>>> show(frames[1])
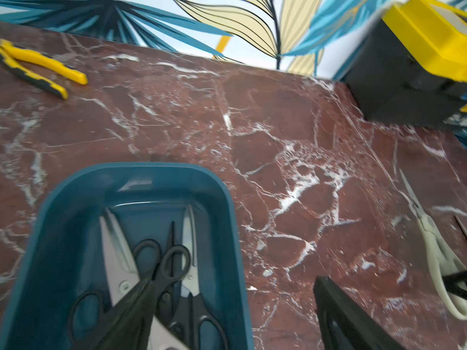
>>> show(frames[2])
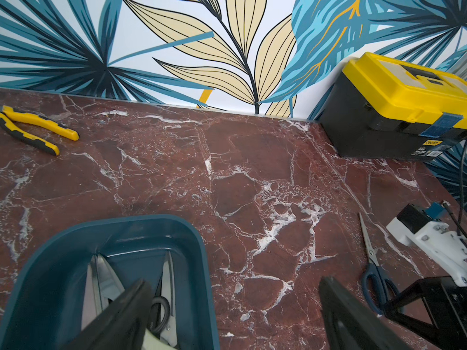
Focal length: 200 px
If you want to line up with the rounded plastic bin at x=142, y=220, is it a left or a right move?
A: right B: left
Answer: B
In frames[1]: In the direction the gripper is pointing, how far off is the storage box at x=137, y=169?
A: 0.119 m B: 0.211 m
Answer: A
